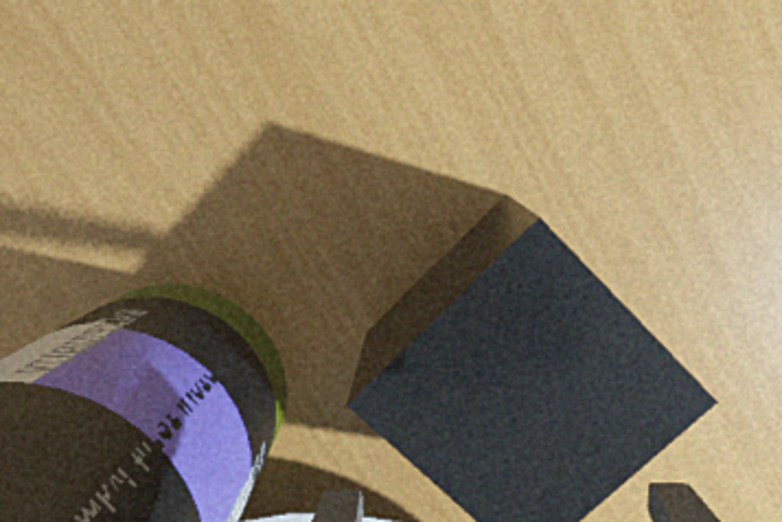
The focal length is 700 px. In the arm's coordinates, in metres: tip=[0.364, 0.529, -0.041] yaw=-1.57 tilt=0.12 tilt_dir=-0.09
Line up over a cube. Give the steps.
Cube: at (522, 382)
Where the gripper would land: (484, 410)
Gap right in the image ~ 0.007 m
Gap up in the image ~ 0.006 m
Image right, in the arm's axes = (cos(yaw), sin(yaw)) = (cos(-1.57), sin(-1.57)) = (0.001, -1.000)
Image up, in the arm's axes = (-sin(yaw), cos(yaw)) = (1.000, 0.001)
Move = gap right * image right + gap up * image up = 0.007 * (0.001, -1.000) + 0.006 * (1.000, 0.001) = (0.006, -0.007) m
Goal = tip + move = (0.364, 0.529) + (0.006, -0.007) = (0.370, 0.522) m
Length of the move = sqrt(0.006**2 + (-0.007)**2) = 0.009 m
Lined up before moving (within 0.02 m)? 0.009 < 0.02, so yes
